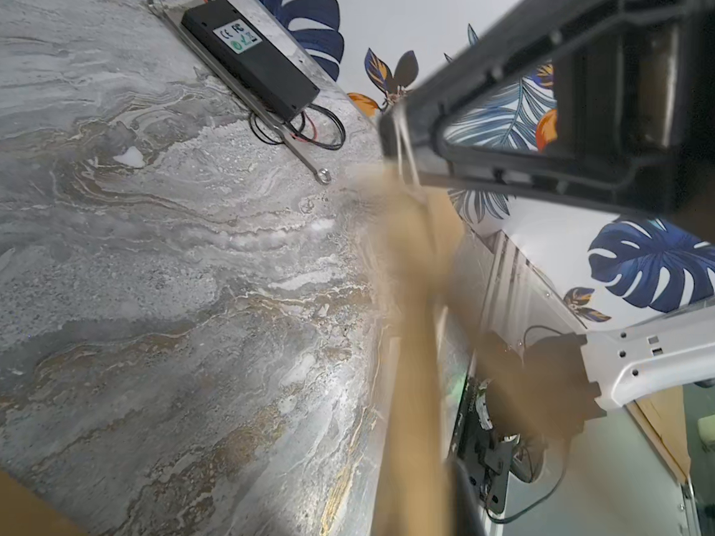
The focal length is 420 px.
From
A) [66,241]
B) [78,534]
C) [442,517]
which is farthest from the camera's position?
[66,241]

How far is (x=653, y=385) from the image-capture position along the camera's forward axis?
36.5 centimetres

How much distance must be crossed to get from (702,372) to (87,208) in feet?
1.745

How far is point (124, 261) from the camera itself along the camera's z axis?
35.2cm

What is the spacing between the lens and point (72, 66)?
1.286 ft

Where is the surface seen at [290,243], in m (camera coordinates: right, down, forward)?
(-0.063, -0.024, 0.440)

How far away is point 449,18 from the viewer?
0.539m

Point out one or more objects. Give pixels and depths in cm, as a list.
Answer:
- small black adapter box (250,56): 48.2 cm

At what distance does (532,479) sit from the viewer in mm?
487

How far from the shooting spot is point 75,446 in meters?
0.293

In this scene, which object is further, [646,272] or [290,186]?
[646,272]

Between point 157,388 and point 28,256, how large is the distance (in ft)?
0.374

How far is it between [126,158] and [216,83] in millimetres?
138

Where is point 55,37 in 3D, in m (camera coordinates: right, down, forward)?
(-0.244, -0.180, 0.395)

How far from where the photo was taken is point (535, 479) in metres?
0.491

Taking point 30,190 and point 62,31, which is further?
point 62,31

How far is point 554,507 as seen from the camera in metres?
0.492

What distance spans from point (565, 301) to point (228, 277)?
591 mm
